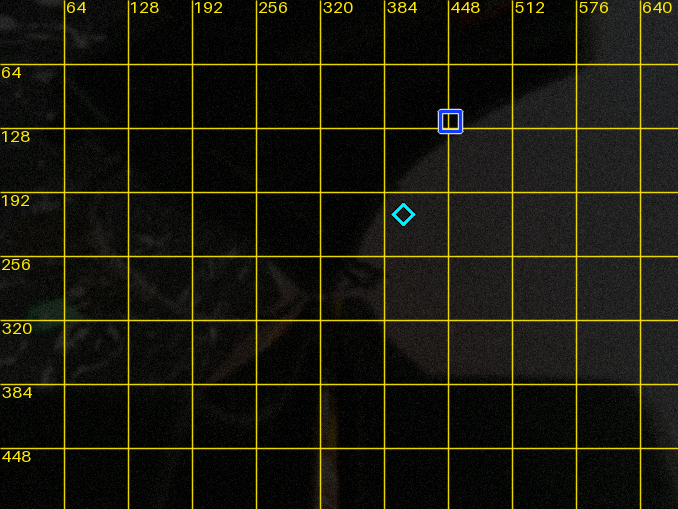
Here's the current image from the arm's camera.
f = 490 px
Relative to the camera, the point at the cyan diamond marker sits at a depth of 714 mm.
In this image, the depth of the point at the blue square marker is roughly 91 mm.
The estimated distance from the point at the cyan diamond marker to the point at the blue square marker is 628 mm.
